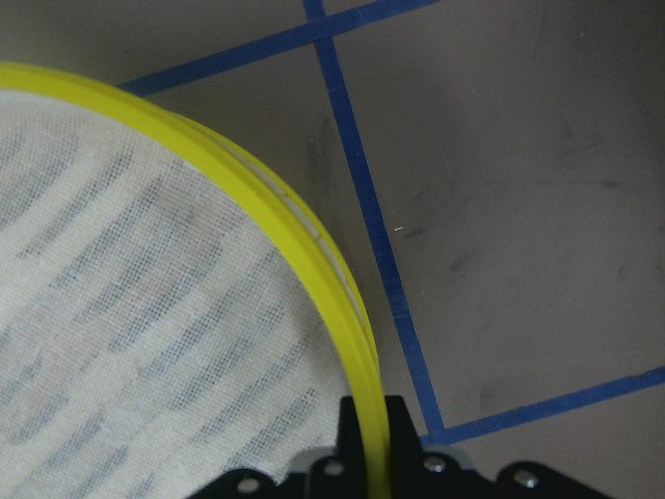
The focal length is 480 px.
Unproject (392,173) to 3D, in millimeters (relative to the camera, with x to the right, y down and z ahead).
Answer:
(29, -40, 263)

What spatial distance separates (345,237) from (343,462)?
0.162 meters

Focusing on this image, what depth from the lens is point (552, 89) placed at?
10.15 inches

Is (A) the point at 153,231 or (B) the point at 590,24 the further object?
(B) the point at 590,24

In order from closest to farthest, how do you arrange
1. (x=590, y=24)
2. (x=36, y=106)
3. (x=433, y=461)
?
(x=433, y=461) → (x=36, y=106) → (x=590, y=24)

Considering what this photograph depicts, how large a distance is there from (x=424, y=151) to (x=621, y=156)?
108mm

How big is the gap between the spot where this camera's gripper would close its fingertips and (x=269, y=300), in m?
0.054

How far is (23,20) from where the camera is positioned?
0.841 feet

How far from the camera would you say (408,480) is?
0.108 metres

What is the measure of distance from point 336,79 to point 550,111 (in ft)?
0.383

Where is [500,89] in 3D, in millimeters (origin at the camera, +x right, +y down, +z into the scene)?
(87, -84, 258)

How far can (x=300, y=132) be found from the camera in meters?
0.261

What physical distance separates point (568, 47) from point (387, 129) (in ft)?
0.347

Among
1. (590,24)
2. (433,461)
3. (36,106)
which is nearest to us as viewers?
(433,461)

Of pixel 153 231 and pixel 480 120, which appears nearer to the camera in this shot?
pixel 153 231

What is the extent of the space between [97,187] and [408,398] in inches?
7.80

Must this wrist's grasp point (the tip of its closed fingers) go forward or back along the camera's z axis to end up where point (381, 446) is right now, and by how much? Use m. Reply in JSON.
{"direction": "back", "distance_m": 0.030}

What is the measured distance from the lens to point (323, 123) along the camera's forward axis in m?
0.261

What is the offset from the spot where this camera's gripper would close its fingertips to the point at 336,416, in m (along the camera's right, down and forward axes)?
(-0.012, -0.002, 0.004)

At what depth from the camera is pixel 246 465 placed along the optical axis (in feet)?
0.572

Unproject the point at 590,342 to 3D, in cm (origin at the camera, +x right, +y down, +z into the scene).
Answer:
(14.3, 5.5, 27.2)

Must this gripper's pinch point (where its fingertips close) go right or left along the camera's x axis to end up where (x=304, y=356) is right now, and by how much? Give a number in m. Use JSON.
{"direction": "left", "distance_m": 0.022}

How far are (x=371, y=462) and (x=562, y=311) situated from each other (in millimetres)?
183

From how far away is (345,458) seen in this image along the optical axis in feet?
0.380

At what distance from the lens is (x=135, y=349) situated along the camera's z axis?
177 millimetres

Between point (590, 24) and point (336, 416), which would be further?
point (590, 24)

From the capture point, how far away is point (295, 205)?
0.140 metres
